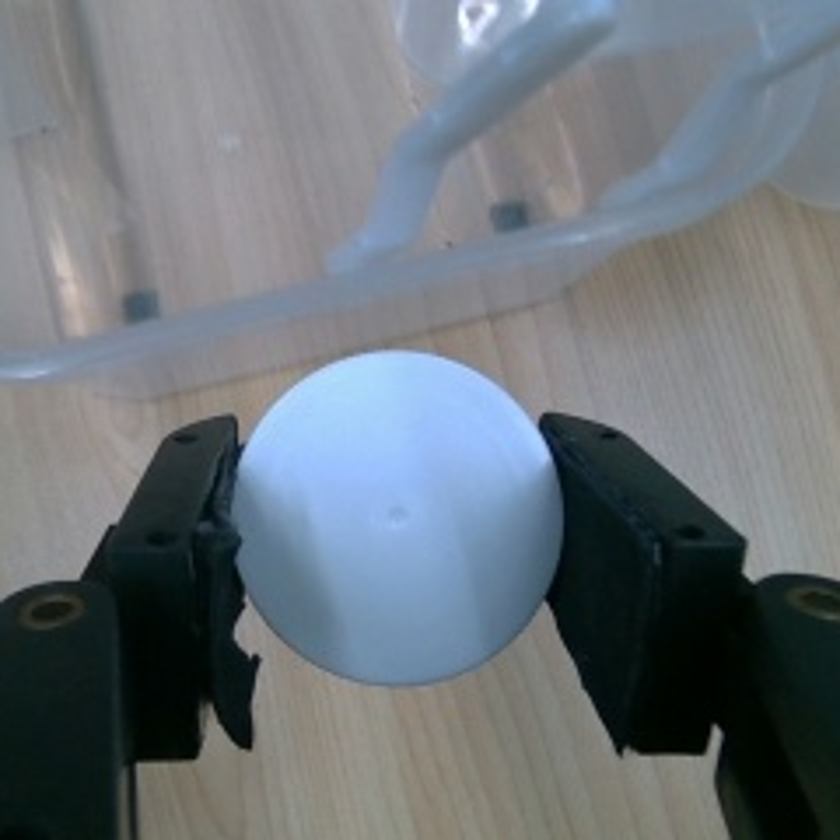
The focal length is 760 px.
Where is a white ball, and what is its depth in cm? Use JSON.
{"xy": [400, 498], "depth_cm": 8.9}
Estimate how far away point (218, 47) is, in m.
0.246
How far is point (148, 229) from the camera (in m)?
0.243
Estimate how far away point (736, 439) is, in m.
0.240
